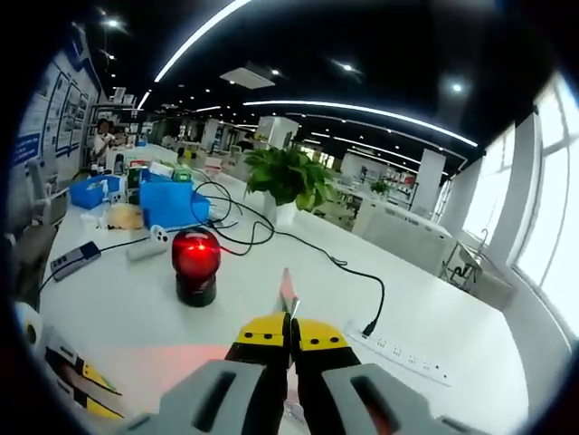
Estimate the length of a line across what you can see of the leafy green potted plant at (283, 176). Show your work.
Physical span ≈ 26.9 cm
Endpoints: (265, 150), (308, 210)
Apparent span = √((308 − 265)² + (210 − 150)²) = 74 px
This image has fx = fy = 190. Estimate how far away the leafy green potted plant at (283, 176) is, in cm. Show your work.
Distance = focal length × physical span ÷ apparent span = 190 × 26.9 ÷ 74 = 69.1 cm
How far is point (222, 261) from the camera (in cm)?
44.7
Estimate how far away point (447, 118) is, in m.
2.284
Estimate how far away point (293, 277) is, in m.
0.471
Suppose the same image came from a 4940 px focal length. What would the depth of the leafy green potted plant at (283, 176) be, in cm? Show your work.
Distance = focal length × physical span ÷ apparent span = 4940 × 26.9 ÷ 74 = 1795.8 cm
